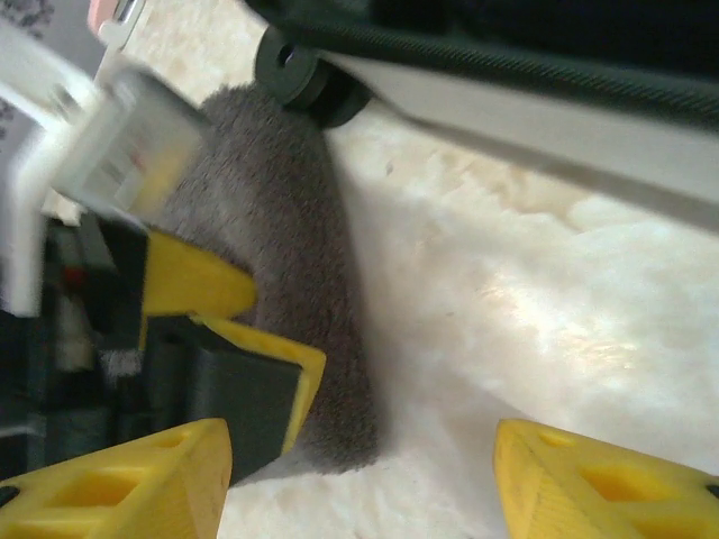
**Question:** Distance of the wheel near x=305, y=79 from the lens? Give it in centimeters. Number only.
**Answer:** 23.3

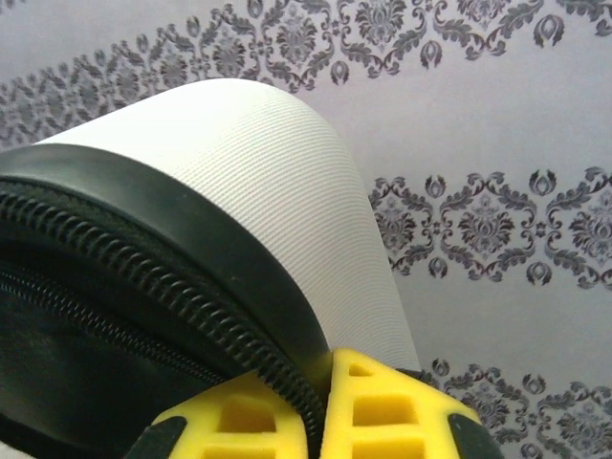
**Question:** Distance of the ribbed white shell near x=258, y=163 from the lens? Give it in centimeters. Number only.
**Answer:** 9.1

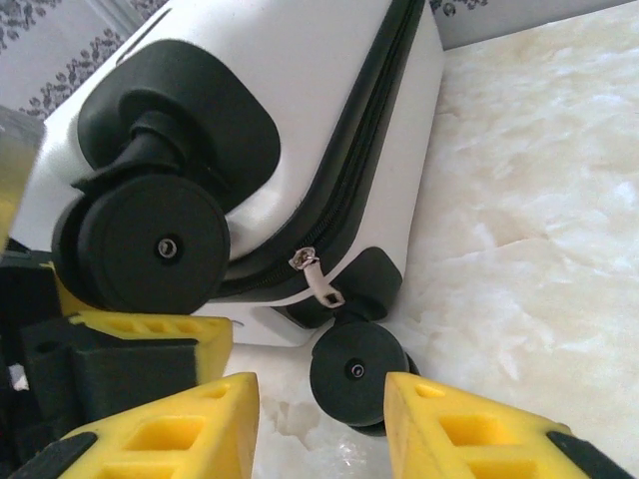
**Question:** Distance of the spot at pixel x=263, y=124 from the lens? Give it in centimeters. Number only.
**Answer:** 17.3

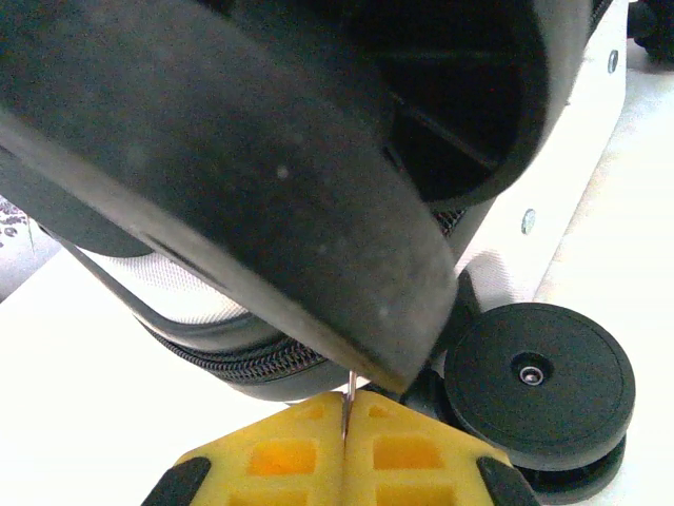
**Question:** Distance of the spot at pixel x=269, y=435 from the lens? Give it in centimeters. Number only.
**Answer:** 7.1

